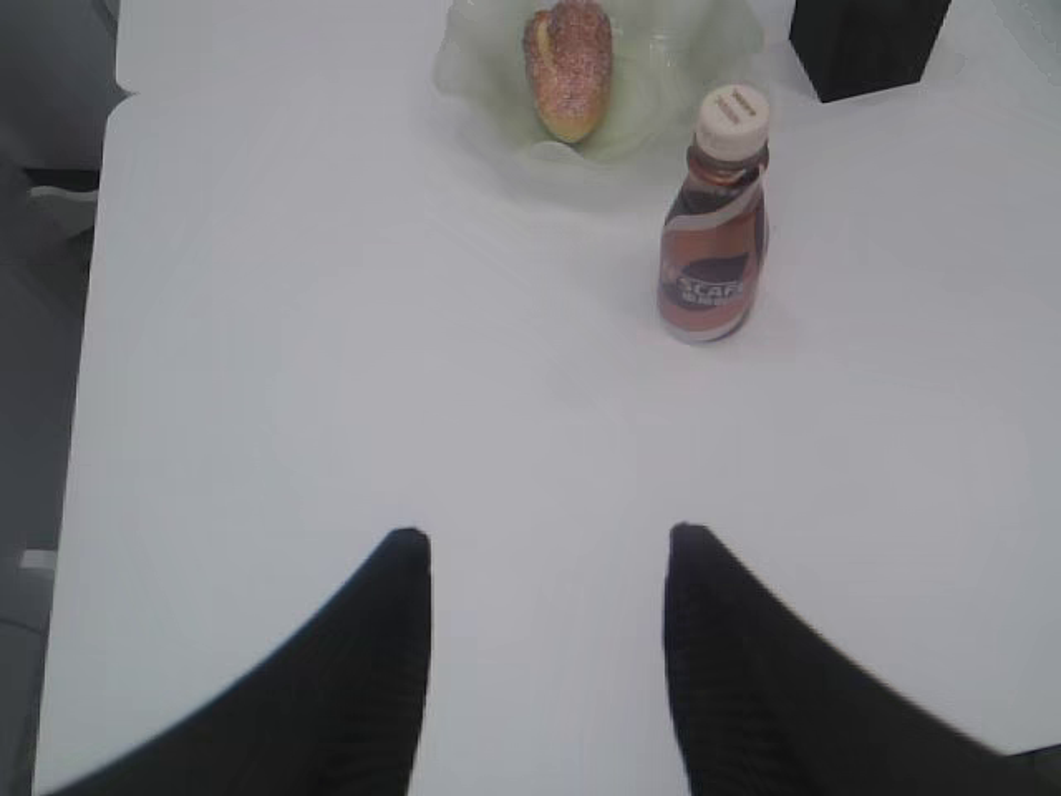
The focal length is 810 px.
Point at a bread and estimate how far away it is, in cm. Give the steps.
Position in the image: (569, 37)
Edges: (526, 71), (610, 71)
Apparent span = 610 - 526 = 84 px
Actual span ≈ 5.7 cm
Depth = focal length * actual span / apparent span = 810 * 5.7 / 84 = 55.0 cm
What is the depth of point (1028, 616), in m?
0.40
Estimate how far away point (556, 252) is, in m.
0.54
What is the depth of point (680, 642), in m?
0.11
